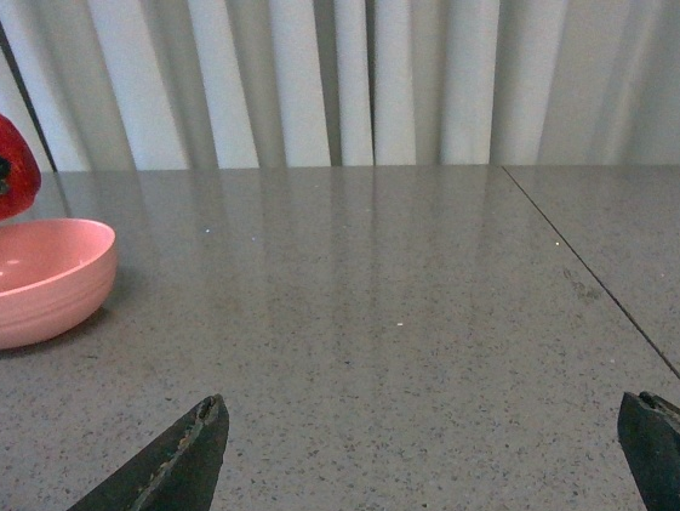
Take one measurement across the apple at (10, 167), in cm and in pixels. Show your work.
True size ≈ 6.8 cm
Opposite edges: (10, 123), (10, 216)
Apparent size = 216 − 123 = 93 px
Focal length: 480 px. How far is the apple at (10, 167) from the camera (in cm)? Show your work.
Distance = focal length × true size ÷ apparent size = 480 × 6.8 ÷ 93 = 35.1 cm
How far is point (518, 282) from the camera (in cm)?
40.5
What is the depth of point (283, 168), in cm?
71.4
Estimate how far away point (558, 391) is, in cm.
28.8
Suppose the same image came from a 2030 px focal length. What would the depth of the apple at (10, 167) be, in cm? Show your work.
Distance = focal length × true size ÷ apparent size = 2030 × 6.8 ÷ 93 = 148.4 cm
